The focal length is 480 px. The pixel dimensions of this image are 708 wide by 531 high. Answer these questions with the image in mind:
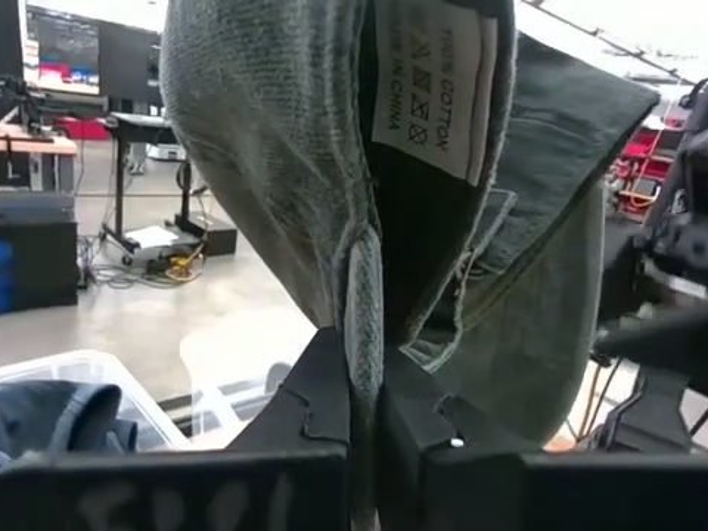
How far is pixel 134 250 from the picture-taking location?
2826 millimetres

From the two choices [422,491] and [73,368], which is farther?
[73,368]

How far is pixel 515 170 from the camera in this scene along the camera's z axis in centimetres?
16.5

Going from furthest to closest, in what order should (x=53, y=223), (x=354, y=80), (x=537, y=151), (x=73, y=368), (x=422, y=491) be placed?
(x=53, y=223) > (x=73, y=368) > (x=537, y=151) > (x=354, y=80) > (x=422, y=491)

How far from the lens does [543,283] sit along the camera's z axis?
0.571 ft

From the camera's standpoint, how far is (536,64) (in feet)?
0.56

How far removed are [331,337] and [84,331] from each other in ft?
7.95

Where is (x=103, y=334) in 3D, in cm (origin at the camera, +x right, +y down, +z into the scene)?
(-119.0, 32.6, 216.8)

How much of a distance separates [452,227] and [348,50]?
45mm

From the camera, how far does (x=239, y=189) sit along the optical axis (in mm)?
122

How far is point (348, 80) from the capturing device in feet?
0.29

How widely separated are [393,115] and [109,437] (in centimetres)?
41.3

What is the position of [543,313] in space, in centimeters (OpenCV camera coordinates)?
(6.7, 1.7, 17.5)

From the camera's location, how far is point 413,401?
0.240 ft

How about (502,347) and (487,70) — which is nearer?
(487,70)

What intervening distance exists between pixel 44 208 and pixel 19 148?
0.31 m

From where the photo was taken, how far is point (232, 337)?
55.7 cm

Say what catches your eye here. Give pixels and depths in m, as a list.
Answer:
- hat (280, 162): 0.104 m
